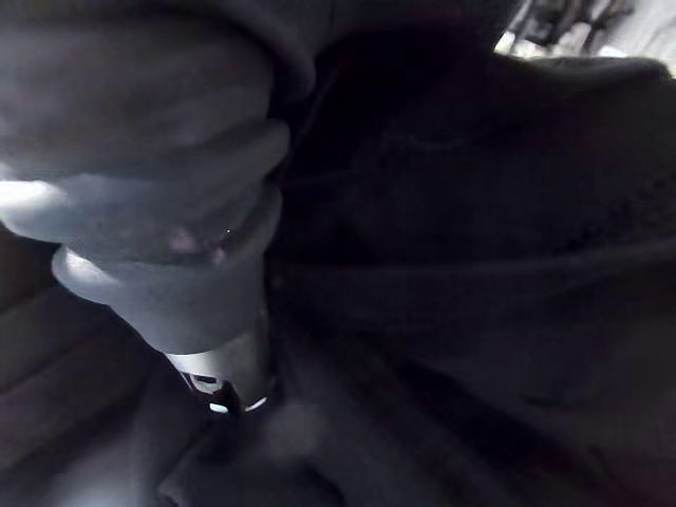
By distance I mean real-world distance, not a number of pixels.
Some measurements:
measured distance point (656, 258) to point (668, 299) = 1.1 centimeters.
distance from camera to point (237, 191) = 6.1 centimeters.
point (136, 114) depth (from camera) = 4.7 centimeters.
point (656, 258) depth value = 8.0 centimeters.
